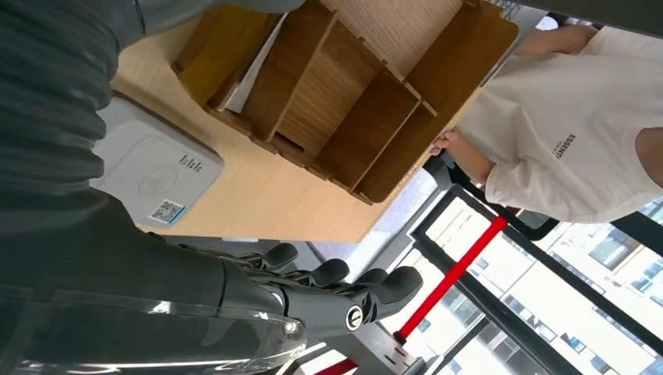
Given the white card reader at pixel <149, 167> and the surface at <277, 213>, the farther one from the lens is the surface at <277, 213>.
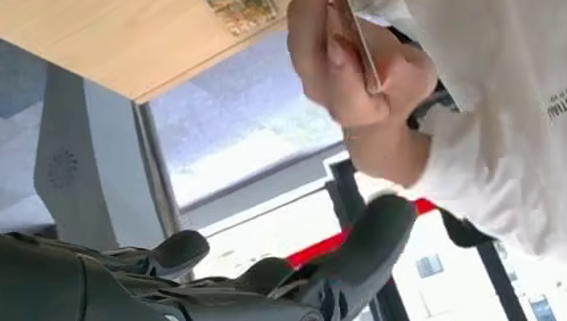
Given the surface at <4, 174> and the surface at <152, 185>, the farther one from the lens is the surface at <4, 174>.
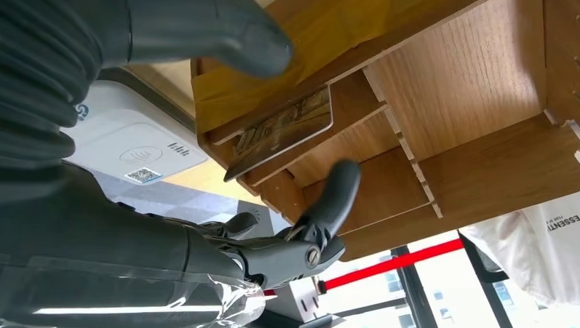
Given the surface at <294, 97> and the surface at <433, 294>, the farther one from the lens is the surface at <433, 294>.
